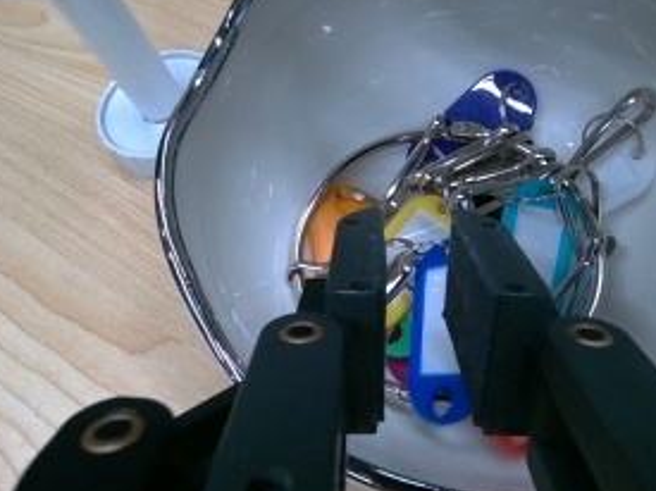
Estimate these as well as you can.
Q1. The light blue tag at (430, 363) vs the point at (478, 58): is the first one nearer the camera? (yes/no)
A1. yes

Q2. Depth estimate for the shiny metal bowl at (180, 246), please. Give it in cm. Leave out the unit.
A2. 11.1

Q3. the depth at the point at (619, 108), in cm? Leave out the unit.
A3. 13.5

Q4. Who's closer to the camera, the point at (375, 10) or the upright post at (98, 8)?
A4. point at (375, 10)

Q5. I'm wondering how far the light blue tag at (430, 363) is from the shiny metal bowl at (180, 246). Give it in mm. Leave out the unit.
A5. 58

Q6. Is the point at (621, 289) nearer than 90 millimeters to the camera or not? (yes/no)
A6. no

